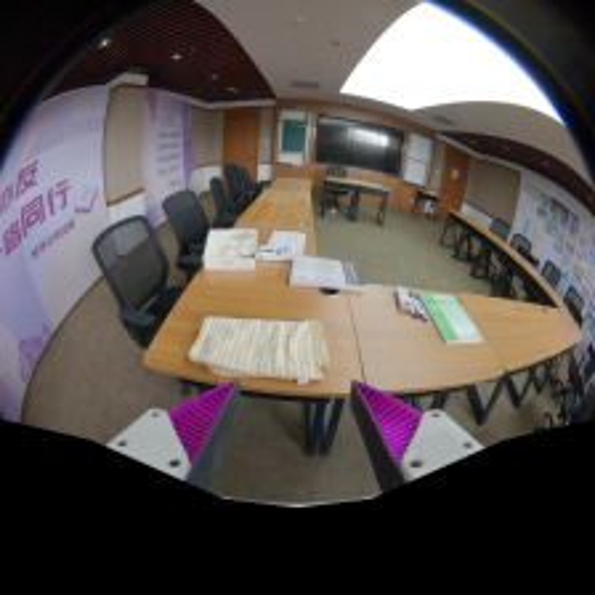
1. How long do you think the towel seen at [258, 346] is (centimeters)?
About 36.1 centimeters.
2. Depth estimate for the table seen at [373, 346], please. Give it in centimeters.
About 63.7 centimeters.
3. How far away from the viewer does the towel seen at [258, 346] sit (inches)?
About 22.9 inches.
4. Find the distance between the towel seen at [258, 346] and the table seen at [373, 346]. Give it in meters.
About 0.322 meters.
